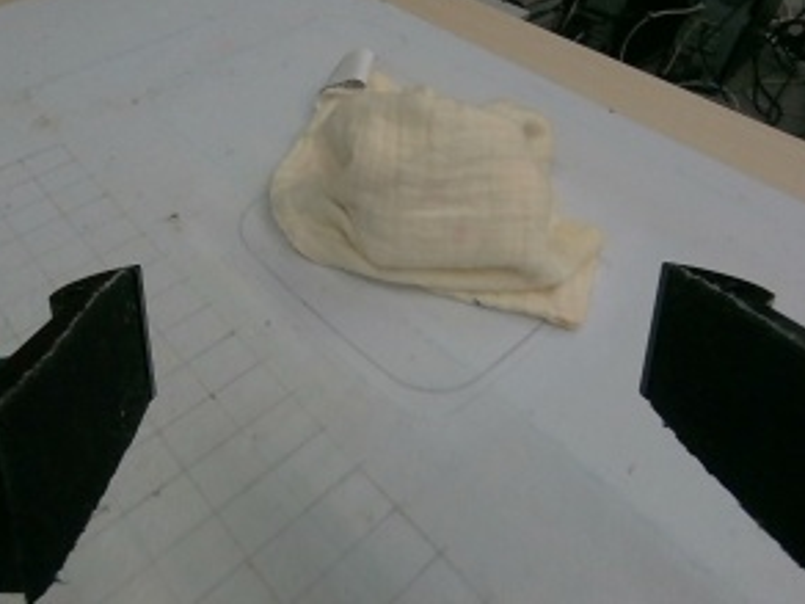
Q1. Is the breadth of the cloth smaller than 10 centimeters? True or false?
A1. True.

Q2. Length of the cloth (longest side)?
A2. Roughly 15.8 centimeters.

